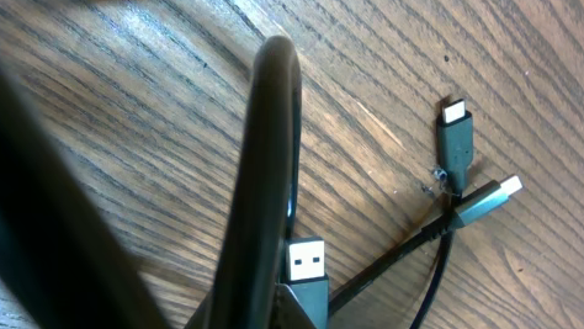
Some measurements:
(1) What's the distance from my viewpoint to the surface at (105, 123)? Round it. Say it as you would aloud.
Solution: nine centimetres
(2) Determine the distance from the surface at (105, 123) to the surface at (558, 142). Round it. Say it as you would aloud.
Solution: twenty centimetres
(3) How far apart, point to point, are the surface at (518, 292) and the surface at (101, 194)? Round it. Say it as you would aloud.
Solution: twenty-six centimetres
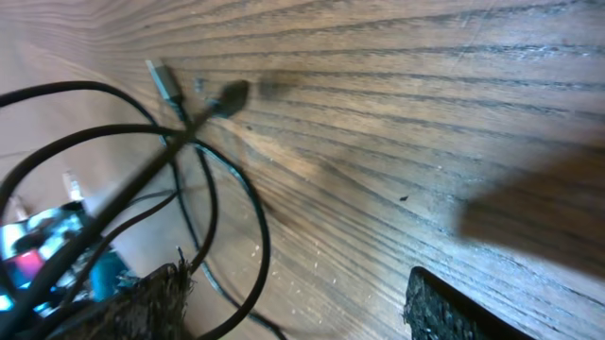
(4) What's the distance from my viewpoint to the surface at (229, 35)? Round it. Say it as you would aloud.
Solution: fourteen centimetres
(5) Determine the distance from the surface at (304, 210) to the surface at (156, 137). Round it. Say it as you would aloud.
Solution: sixteen centimetres
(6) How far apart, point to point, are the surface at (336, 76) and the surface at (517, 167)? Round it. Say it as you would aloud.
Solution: six centimetres
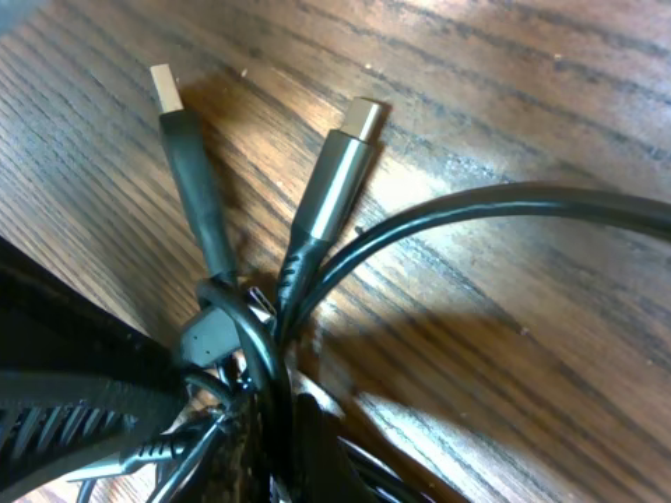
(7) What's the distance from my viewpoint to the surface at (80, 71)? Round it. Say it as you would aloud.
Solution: twelve centimetres
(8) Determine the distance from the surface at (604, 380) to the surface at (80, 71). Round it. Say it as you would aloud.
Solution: fourteen centimetres
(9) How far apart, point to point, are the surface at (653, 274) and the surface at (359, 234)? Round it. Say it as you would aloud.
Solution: five centimetres
